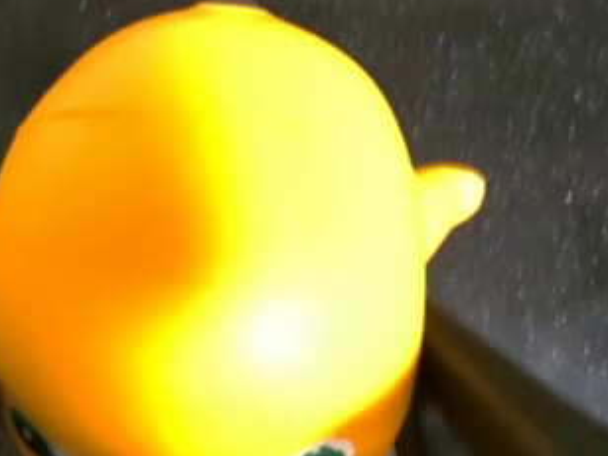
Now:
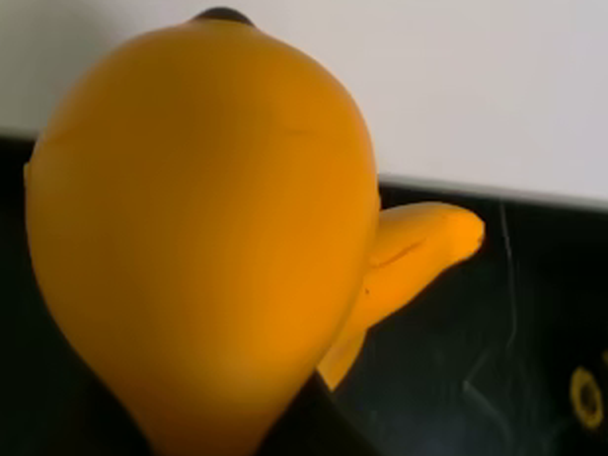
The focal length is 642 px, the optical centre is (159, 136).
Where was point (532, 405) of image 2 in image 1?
out of view
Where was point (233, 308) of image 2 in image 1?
moved
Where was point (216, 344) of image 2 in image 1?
moved
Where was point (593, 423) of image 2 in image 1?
out of view
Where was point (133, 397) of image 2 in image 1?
on the gripper
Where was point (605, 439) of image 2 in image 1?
out of view
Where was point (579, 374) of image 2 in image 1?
out of view
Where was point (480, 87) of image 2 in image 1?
out of view
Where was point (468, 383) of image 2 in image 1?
out of view
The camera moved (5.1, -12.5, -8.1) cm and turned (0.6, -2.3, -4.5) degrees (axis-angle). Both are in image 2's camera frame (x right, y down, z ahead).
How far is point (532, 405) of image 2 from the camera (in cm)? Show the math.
Match in image 1: out of view, so can't triangulate
Depth ≈ 27.9 cm
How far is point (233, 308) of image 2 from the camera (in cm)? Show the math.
Match in image 1: it moved, so can't triangulate
Depth ≈ 7.3 cm
